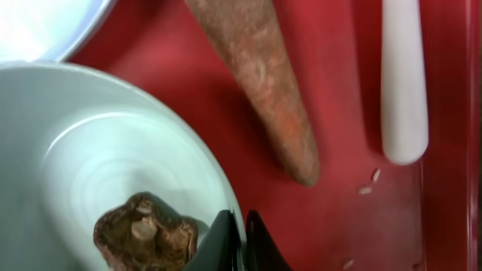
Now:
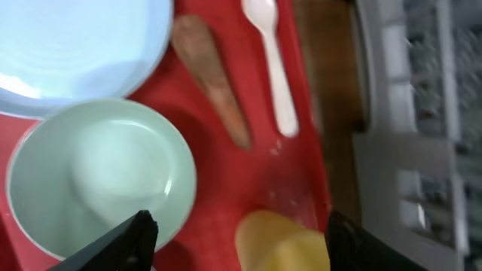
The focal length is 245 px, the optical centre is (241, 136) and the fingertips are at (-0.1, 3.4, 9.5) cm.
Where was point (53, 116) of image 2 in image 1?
out of view
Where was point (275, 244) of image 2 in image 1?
out of view
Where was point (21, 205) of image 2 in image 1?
out of view
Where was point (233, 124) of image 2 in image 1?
[286, 137]
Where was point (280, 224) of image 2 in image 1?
out of view
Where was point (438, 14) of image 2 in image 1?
out of view
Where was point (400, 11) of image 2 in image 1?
out of view
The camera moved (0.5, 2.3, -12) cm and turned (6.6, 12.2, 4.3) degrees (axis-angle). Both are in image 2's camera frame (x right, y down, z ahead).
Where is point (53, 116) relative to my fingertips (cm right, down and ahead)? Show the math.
In image 1: out of view, so can't triangulate
Depth by eye ≈ 16.2 cm
Right of the camera ≈ -12.6 cm
Down from the camera ≈ -1.3 cm
From the fingertips = (right, down, depth) − fingertips = (-12.6, -1.3, 16.2) − (-0.1, 3.4, 9.5) = (-12.5, -4.7, 6.7) cm
If I closed now, would that point be between the fingertips? no
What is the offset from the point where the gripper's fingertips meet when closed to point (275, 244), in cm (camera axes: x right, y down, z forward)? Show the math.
In image 1: out of view, so can't triangulate
Depth by eye ≈ 16.9 cm
Right of the camera = (x − centre x) × depth ÷ focal length = (275 − 241) × 16.9 ÷ 245 = 2.3 cm
Down from the camera = (y − centre y) × depth ÷ focal length = (244 − 136) × 16.9 ÷ 245 = 7.4 cm
From the fingertips = (right, down, depth) − fingertips = (2.3, 7.4, 16.9) − (-0.1, 3.4, 9.5) = (2.4, 4.0, 7.4) cm
If I closed now, would that point be between the fingertips? no
